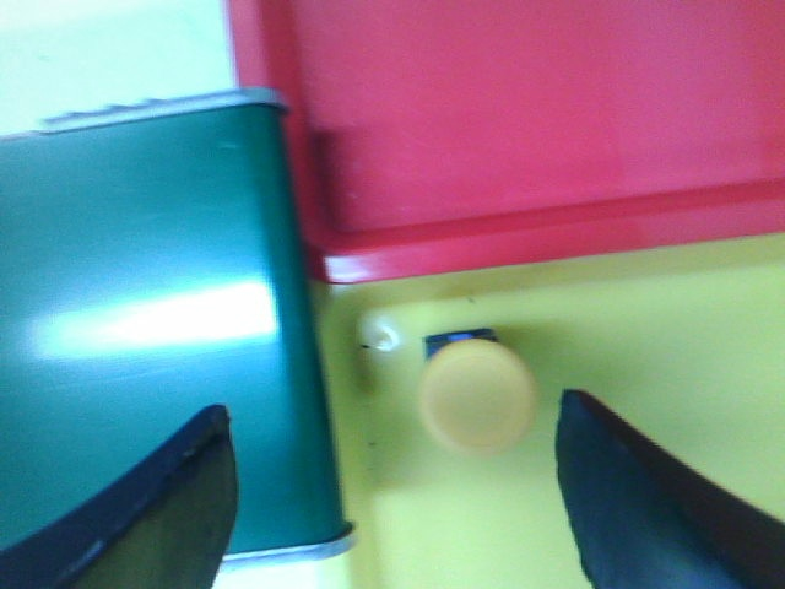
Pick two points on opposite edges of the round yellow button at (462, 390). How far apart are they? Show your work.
True size ≈ 3.6 cm
Edges: (420, 390), (535, 390)
Apparent size = 535 - 420 = 115 px
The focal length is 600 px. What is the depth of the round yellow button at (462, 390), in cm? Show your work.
Depth = focal length * true size / apparent size = 600 * 3.6 / 115 = 18.8 cm
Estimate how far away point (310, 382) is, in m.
0.203
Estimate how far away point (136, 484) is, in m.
0.085
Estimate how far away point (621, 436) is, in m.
0.093
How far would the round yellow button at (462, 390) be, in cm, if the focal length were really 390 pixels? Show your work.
Depth = focal length * true size / apparent size = 390 * 3.6 / 115 = 12.2 cm
